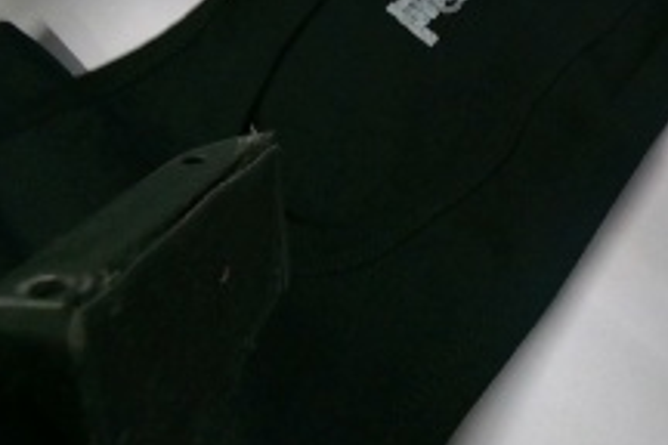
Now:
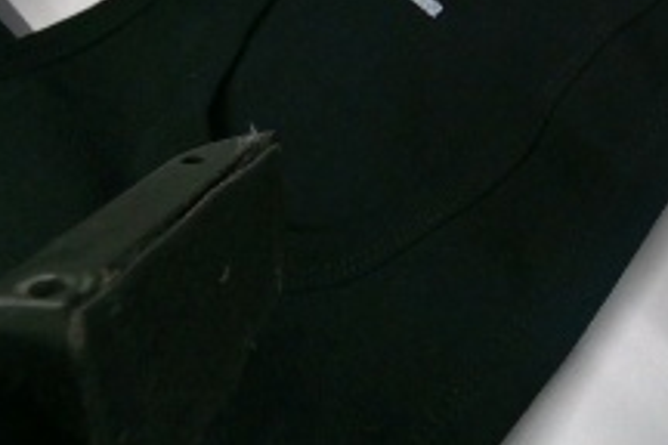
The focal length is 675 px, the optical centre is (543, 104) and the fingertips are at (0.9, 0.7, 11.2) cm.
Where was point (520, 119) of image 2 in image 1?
[503, 128]
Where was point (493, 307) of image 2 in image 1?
[482, 280]
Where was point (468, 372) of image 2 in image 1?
[462, 332]
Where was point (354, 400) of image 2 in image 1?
[368, 360]
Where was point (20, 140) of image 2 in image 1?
[82, 163]
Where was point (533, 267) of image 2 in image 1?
[514, 246]
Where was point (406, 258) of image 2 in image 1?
[410, 244]
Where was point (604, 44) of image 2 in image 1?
[571, 64]
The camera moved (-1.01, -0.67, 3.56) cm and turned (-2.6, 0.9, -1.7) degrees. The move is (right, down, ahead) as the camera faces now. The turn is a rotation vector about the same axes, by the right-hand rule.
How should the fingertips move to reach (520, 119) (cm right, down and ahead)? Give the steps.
Same point in image 1: (503, 128)
Lens distortion: small
Without the rotation = (503, 128) rotated by (2.6, -0.9, 1.7) degrees = (492, 96)
Disparity in x = 492 − 520 = -28 px
Pixels from centre = 492 − 543 = -51 px
Depth = (focal length × move right − pixels from centre × move ahead) ÷ disparity = (675 × (-1.01) − (-51) × 3.56) ÷ (-28) = (-681.75 − (-181.56)) ÷ (-28) = -500.19 ÷ (-28) = 17.9 cm
Right of the camera = (x − centre x) × depth ÷ focal length = (520 − 543) × 17.9 ÷ 675 = -0.6 cm
Down from the camera = (y − centre y) × depth ÷ focal length = (119 − 104) × 17.9 ÷ 675 = 0.4 cm
From the fingertips = (right, down, depth) − fingertips = (-0.6, 0.4, 17.9) − (0.9, 0.7, 11.2) = (-1.5, -0.3, 6.7) cm
Is that point where the fingertips would close? no
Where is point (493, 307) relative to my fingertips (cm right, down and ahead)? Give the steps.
Same point in image 1: (482, 280)
Lens distortion: small
Without the rotation = (482, 280) rotated by (2.6, -0.9, 1.7) degrees = (467, 246)
Disparity in y = 246 − 307 = -61 px
Pixels from centre = 246 − 104 = 142 px
Depth = (focal length × move down − pixels from centre × move ahead) ÷ disparity = (675 × (-0.67) − 142 × 3.56) ÷ (-61) = (-452.25 − 505.52) ÷ (-61) = -957.77 ÷ (-61) = 15.7 cm
Right of the camera = (x − centre x) × depth ÷ focal length = (493 − 543) × 15.7 ÷ 675 = -1.2 cm
Down from the camera = (y − centre y) × depth ÷ focal length = (307 − 104) × 15.7 ÷ 675 = 4.7 cm
From the fingertips = (right, down, depth) − fingertips = (-1.2, 4.7, 15.7) − (0.9, 0.7, 11.2) = (-2.1, 4.0, 4.5) cm
Is that point where the fingertips would close? no
